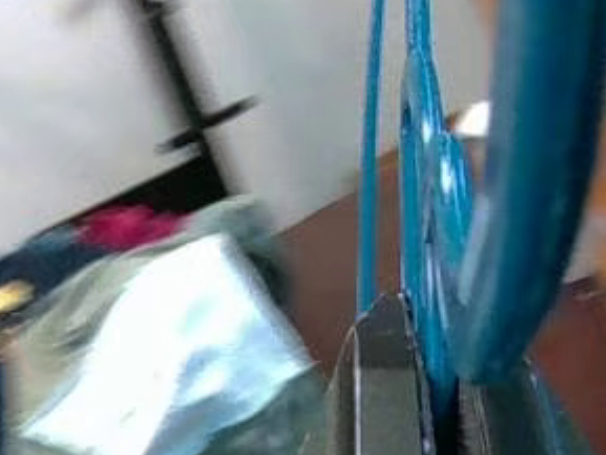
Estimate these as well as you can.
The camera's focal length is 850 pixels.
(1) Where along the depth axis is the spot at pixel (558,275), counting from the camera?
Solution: The depth of the spot at pixel (558,275) is 5.8cm.
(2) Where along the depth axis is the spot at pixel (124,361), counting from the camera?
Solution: The depth of the spot at pixel (124,361) is 37.3cm.
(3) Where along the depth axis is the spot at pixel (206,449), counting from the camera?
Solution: The depth of the spot at pixel (206,449) is 36.9cm.
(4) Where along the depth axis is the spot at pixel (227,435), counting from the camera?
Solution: The depth of the spot at pixel (227,435) is 37.5cm.
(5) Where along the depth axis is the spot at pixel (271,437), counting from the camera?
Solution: The depth of the spot at pixel (271,437) is 38.2cm.
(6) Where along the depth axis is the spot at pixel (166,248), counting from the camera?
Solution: The depth of the spot at pixel (166,248) is 43.3cm.
